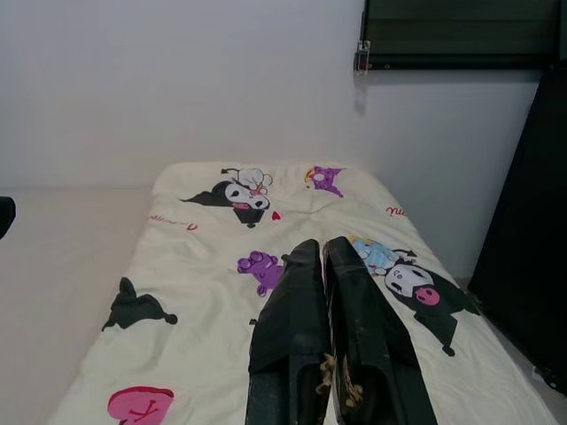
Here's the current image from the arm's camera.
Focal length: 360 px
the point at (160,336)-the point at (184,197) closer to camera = The point at (160,336)
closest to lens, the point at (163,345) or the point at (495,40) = The point at (163,345)
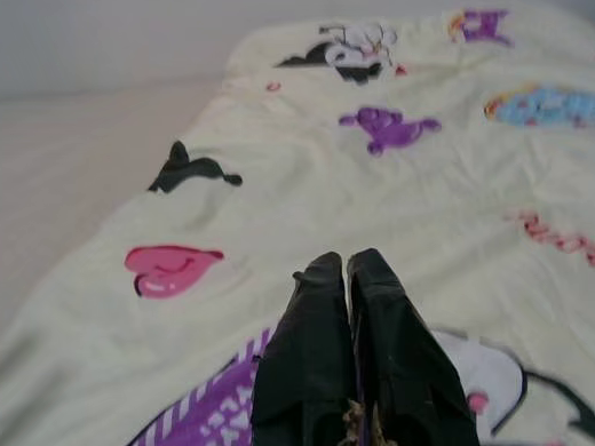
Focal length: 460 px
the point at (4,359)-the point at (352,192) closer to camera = The point at (4,359)
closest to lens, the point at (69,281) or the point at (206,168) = The point at (69,281)
